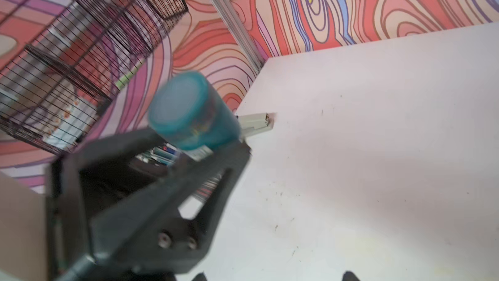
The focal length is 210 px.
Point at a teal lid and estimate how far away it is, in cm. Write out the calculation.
Pixel: (179, 99)
Edges: (155, 130), (200, 73)
Span in pixels = sqrt((200 - 155)**2 + (130 - 73)**2) = 73 px
True span ~ 3.1 cm
Distance from the camera = focal length * true span / span in pixels = 210 * 3.1 / 73 = 8.9 cm
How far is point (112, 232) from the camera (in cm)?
8.9
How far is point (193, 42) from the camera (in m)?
0.602
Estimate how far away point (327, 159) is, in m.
0.403
